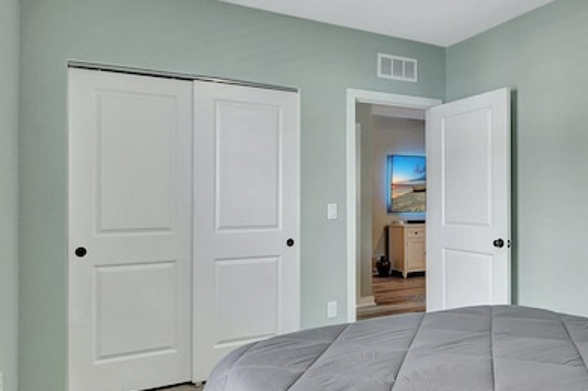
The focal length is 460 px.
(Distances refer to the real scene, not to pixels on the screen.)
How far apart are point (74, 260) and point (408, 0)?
264cm

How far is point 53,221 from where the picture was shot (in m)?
2.74

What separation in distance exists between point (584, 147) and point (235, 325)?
2.54 metres

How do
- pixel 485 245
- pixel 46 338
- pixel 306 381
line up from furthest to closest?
pixel 485 245, pixel 46 338, pixel 306 381

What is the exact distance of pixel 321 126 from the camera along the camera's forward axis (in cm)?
346

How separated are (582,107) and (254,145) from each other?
7.02 feet

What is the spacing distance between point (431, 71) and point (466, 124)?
2.15ft

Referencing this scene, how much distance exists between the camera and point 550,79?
9.80ft

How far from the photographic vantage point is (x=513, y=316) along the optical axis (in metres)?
1.83

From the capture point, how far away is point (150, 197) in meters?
2.96

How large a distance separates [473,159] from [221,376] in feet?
8.65

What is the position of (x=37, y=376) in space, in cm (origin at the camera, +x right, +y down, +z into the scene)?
(-141, 101, 269)

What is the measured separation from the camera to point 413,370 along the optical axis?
1.27 m

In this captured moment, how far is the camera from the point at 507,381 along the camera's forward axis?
117cm

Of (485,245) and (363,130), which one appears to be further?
(363,130)

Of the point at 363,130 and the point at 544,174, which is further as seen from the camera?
the point at 363,130

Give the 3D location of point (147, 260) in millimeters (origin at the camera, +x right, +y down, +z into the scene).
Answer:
(-897, 405, 2958)

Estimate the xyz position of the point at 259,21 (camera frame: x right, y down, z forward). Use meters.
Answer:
(-0.23, -1.21, 3.26)

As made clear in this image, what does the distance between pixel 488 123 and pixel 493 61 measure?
0.54 metres

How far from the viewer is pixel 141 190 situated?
2.94 m

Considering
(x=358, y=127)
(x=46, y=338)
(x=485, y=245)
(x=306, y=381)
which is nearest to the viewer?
(x=306, y=381)

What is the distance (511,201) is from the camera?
323 cm

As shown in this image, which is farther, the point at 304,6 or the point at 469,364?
the point at 304,6
